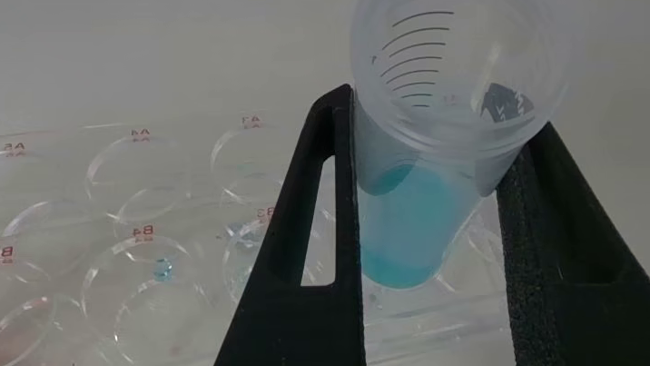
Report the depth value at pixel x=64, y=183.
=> 27.2 cm
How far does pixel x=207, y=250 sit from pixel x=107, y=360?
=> 5.4 cm
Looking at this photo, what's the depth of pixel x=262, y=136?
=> 29.4 cm
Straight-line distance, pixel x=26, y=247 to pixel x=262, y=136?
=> 11.1 cm
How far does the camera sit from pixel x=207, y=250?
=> 25.7 cm
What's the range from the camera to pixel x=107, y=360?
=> 23.3 cm
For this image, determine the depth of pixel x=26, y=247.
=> 25.2 cm
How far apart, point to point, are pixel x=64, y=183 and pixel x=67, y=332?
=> 7.0 cm
